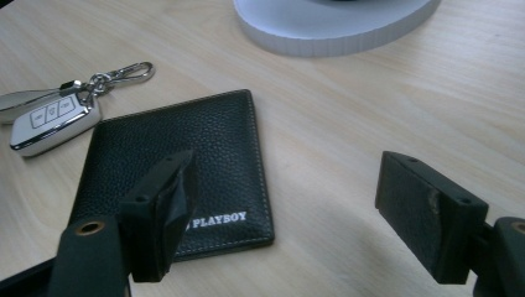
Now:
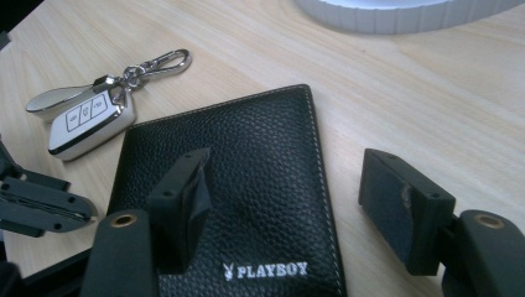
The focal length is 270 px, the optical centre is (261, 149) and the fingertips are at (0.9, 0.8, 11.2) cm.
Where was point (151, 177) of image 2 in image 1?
[117, 165]
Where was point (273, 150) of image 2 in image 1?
[221, 136]
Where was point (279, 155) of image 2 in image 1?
[226, 140]
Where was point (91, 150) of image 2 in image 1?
[55, 147]
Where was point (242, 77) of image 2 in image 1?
[197, 85]
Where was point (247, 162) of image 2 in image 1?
[200, 146]
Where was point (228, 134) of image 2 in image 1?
[186, 125]
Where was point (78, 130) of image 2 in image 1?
[44, 127]
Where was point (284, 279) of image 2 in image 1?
[228, 224]
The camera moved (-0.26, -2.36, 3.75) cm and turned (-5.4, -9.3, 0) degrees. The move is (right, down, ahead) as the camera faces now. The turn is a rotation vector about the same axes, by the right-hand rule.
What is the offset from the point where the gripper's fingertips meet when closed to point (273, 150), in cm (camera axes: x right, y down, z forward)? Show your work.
Match in image 1: (221, 136)
Lens distortion: small
With the camera's turn undone = (221, 136) rotated by (5.4, 9.3, 0) degrees = (265, 111)
Parallax in y = 111 - 150 = -39 px
Pixels from centre = 111 - 149 = -38 px
Depth = (focal length * move down - pixels from centre * move ahead) / parallax = (270 * (-2.36) - (-38) * 3.75) / (-39) = (-637.2 - (-142.5)) / (-39) = -494.7 / (-39) = 12.7 cm
Right of the camera = (x - centre x) * depth / focal length = (273 - 261) * 12.7 / 270 = 0.6 cm
Down from the camera = (y - centre y) * depth / focal length = (150 - 149) * 12.7 / 270 = 0.0 cm
From the fingertips = (right, down, depth) - fingertips = (0.6, 0.0, 12.7) - (0.9, 0.8, 11.2) = (-0.3, -0.8, 1.5) cm
Would closing now pinch that exact spot? no
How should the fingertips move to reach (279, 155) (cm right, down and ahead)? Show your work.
Match in image 1: (226, 140)
Lens distortion: small
With the camera's turn undone = (226, 140) rotated by (5.4, 9.3, 0) degrees = (270, 114)
Parallax in y = 114 - 155 = -41 px
Pixels from centre = 114 - 149 = -35 px
Depth = (focal length * move down - pixels from centre * move ahead) / parallax = (270 * (-2.36) - (-35) * 3.75) / (-41) = (-637.2 - (-131.25)) / (-41) = -505.95 / (-41) = 12.3 cm
Right of the camera = (x - centre x) * depth / focal length = (279 - 261) * 12.3 / 270 = 0.8 cm
Down from the camera = (y - centre y) * depth / focal length = (155 - 149) * 12.3 / 270 = 0.3 cm
From the fingertips = (right, down, depth) - fingertips = (0.8, 0.3, 12.3) - (0.9, 0.8, 11.2) = (-0.1, -0.5, 1.1) cm
Would closing now pinch that exact spot? maybe
